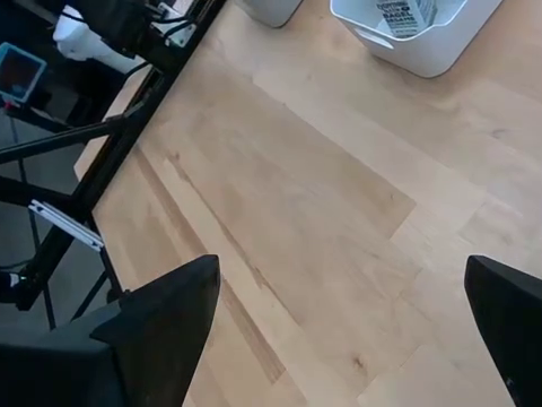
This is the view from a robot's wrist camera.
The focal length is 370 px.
**What depth would a depth sensor at the camera report for the surface at (426, 241)? Answer in millimeters. Answer in JSON.**
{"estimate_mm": 347}

**What depth would a depth sensor at the camera report for the surface at (331, 95)? Answer in millimeters. Answer in JSON.**
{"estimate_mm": 476}

**What depth would a depth sensor at the camera report for the surface at (436, 196)? Answer in millimeters. Answer in JSON.**
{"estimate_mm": 352}

